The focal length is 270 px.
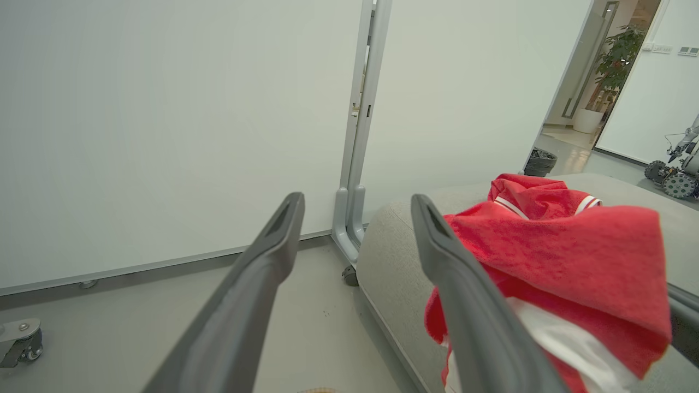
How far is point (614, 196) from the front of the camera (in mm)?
757

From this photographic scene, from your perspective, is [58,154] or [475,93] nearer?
[58,154]

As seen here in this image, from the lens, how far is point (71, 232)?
0.543 m

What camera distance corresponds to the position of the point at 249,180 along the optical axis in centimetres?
68.7

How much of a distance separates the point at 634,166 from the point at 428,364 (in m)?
4.073

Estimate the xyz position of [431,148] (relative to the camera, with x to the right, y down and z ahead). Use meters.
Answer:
(0.284, -0.135, 0.949)

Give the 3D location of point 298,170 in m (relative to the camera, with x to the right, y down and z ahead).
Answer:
(-0.142, -0.047, 0.741)

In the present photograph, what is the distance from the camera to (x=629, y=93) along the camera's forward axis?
118.13 inches

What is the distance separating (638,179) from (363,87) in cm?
332.1

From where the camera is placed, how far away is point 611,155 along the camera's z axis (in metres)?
3.240

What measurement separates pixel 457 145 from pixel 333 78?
56.6 cm

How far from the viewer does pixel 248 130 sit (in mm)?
633

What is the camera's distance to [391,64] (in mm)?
735

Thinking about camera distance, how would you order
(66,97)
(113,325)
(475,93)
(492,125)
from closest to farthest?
1. (66,97)
2. (113,325)
3. (475,93)
4. (492,125)

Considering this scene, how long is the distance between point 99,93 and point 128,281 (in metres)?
0.488

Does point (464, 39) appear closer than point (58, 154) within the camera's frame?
No

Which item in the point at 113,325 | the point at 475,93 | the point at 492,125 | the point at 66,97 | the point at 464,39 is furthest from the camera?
the point at 492,125

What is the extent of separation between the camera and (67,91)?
0.447 meters

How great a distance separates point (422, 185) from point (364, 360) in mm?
620

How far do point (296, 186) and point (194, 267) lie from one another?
380 mm

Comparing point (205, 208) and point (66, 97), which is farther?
point (205, 208)

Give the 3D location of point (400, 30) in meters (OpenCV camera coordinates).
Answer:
(0.130, -0.413, 0.702)

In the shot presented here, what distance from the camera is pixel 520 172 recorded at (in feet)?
4.303
